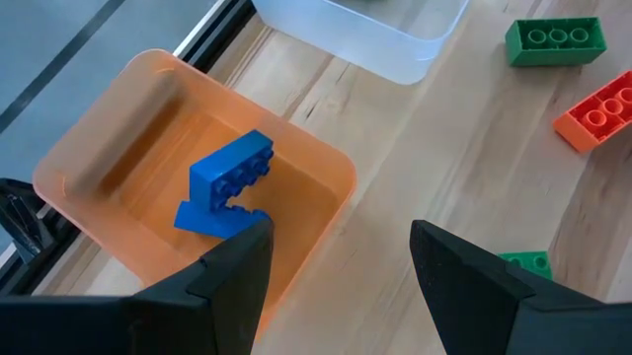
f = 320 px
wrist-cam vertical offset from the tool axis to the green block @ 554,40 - Up 7.4 cm
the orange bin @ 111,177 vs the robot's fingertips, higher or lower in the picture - Higher
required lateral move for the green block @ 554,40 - Right
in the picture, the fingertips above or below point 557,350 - Above
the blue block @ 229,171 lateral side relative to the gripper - Left
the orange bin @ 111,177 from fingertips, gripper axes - Left 18.2 cm, then down 3.2 cm, then forward 15.1 cm
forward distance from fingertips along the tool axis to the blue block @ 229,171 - 10.2 cm
